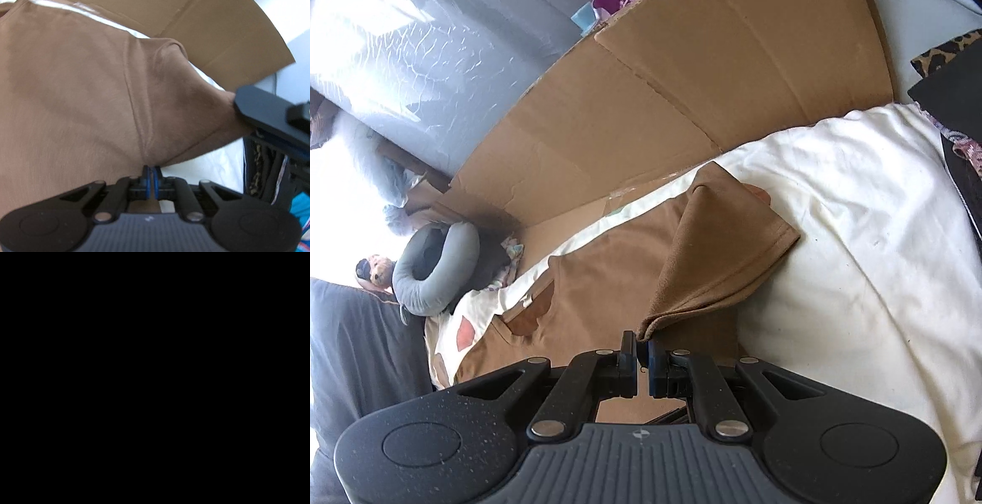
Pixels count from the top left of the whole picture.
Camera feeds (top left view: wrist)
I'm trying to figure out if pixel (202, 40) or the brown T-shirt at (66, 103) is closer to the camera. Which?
The brown T-shirt at (66, 103)
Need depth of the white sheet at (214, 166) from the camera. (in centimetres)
19.6 centimetres
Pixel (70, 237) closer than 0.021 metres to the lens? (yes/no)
No
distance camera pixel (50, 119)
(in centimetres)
10.1 centimetres
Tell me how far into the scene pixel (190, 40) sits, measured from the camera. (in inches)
10.8 inches
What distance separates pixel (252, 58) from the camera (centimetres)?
24.8 centimetres
